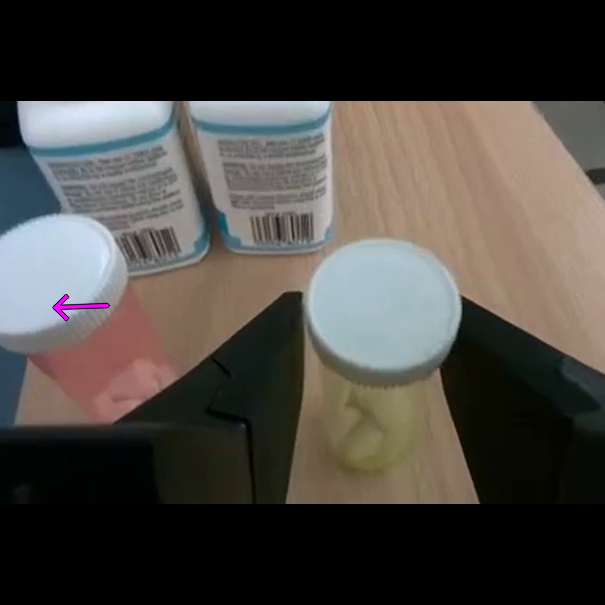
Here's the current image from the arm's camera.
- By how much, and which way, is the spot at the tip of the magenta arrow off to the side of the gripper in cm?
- Left by 5.8 cm.
